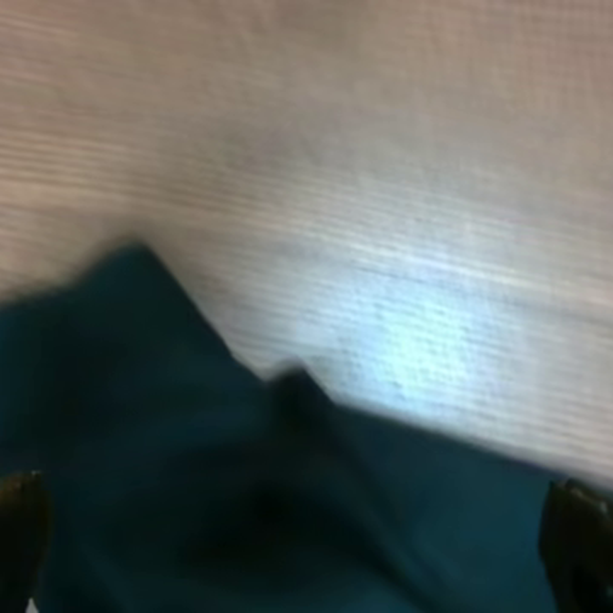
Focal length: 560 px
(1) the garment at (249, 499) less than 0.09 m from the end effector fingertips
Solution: nope
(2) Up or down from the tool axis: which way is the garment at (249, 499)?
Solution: down
